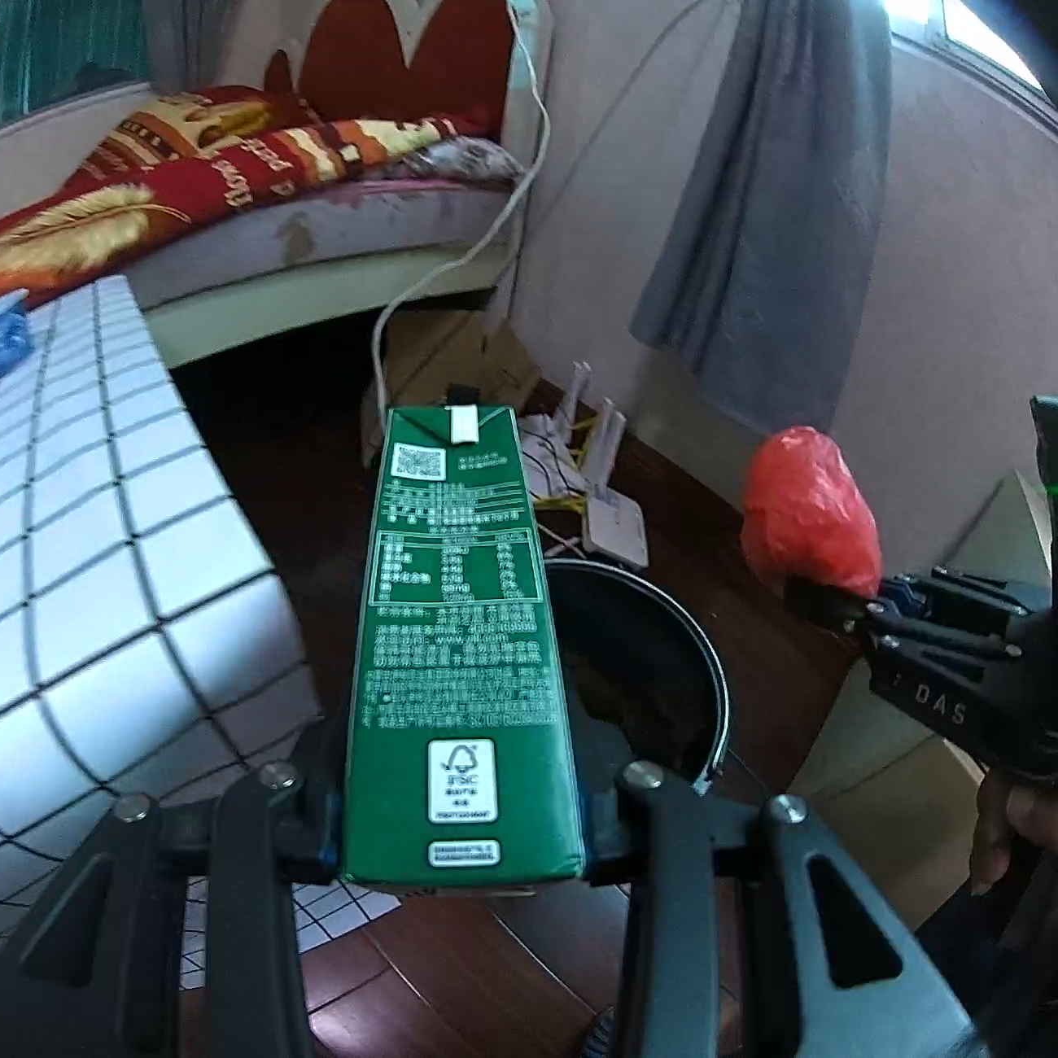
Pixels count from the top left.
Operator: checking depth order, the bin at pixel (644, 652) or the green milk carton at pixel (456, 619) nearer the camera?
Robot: the green milk carton
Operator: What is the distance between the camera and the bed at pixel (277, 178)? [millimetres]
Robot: around 486 millimetres
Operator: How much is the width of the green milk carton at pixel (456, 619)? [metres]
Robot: around 0.038 metres
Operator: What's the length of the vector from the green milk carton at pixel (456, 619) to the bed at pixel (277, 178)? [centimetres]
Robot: around 68.4 centimetres
